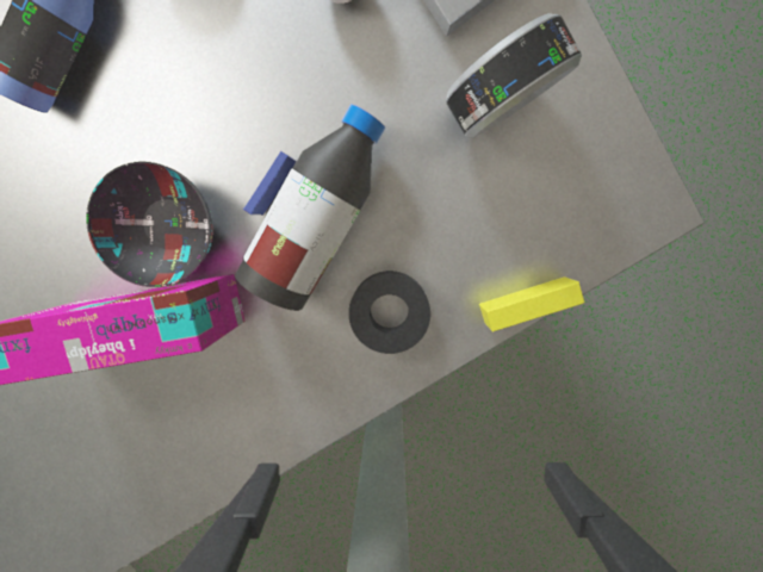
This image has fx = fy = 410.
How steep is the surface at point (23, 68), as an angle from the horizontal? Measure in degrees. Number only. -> 37
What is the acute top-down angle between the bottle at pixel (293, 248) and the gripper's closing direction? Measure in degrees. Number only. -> 59
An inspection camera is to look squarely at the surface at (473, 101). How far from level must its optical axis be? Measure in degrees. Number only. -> 35
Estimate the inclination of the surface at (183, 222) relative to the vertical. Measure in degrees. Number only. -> 90
